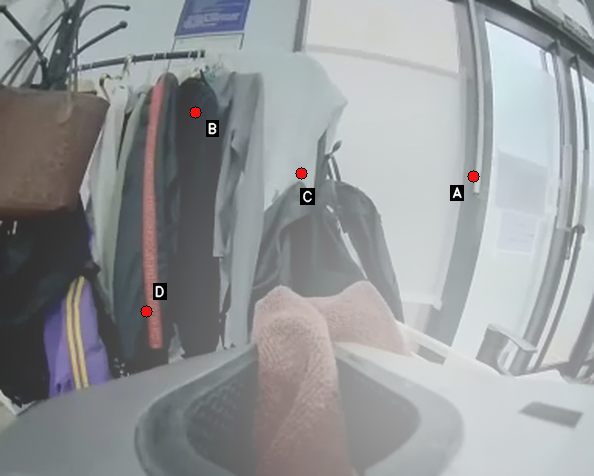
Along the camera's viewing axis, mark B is 0.46m out.
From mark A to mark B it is 1.19m.
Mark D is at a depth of 0.45m.
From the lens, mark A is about 0.96m away.
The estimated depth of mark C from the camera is 0.63m.
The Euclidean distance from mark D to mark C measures 0.52m.
